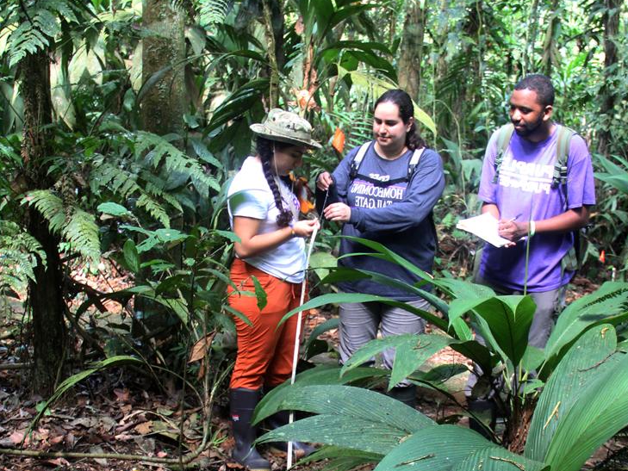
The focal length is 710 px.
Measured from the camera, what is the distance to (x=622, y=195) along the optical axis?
265 inches

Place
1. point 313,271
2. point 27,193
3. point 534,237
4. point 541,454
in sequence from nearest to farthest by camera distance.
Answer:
point 541,454 → point 27,193 → point 534,237 → point 313,271

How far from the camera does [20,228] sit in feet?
9.58

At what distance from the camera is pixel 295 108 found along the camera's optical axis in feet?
11.1

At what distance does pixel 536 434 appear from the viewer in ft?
6.80

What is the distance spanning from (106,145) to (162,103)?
1.44ft

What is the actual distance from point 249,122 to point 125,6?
177cm

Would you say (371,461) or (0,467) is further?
(0,467)

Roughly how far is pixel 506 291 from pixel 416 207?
74 centimetres

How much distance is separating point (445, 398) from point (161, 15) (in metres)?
2.59

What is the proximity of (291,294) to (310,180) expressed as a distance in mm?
2477

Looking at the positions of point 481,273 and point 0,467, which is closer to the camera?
point 0,467

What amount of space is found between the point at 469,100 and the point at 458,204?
1501 millimetres

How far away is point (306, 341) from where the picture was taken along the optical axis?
429 cm

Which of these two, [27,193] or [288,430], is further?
[27,193]

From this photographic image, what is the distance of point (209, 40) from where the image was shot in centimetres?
418

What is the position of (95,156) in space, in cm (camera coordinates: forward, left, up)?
(299, 92, 33)

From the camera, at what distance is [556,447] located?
72.1 inches

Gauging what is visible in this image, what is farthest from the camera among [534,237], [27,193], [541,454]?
[534,237]

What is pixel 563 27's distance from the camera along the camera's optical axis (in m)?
7.16

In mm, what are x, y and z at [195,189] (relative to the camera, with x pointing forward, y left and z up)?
(3905, 651, 252)

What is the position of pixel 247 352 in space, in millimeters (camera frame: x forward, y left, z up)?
(3252, 304, -538)

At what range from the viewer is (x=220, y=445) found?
3334 millimetres
